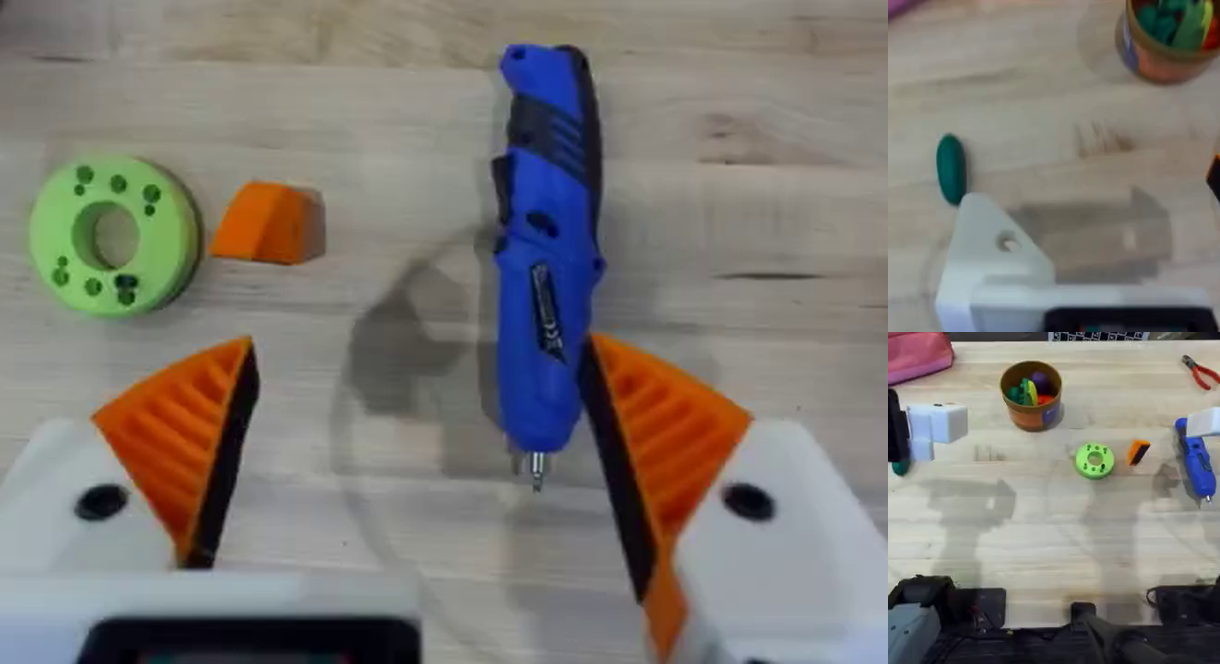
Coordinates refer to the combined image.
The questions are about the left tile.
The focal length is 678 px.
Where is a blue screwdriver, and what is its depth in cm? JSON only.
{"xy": [548, 260], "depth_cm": 32.9}
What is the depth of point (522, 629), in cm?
38.4
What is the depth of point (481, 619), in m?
0.385
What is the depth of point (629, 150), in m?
0.363
